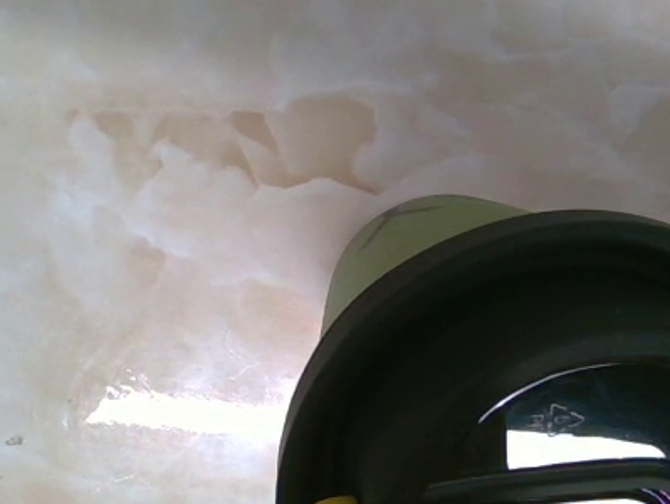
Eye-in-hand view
The surface at (15, 205) — depth?
A) 7.5 in
B) 4.7 in
C) 11.7 in
D) 3.0 in
-> A)
is the surface at (229, 41) further away than 9 in from cam
A) Yes
B) No
-> B)
What depth would a depth sensor at the camera report for the surface at (630, 197)?
A) 2.6 in
B) 4.5 in
C) 7.9 in
-> C)
Give me the depth of the surface at (178, 214).
A) 10.9 in
B) 7.6 in
-> B)
Depth-wise, how much farther is the surface at (647, 64) than the surface at (410, 326)?
A) 4.0 in
B) 2.8 in
-> A)
Next, the distance between the surface at (630, 197) and the surface at (15, 205).
A) 7.1 in
B) 27.8 in
C) 14.0 in
D) 55.0 in
-> A)
What depth would a depth sensor at the camera report for the surface at (118, 152)?
A) 13.4 in
B) 24.4 in
C) 7.4 in
-> C)
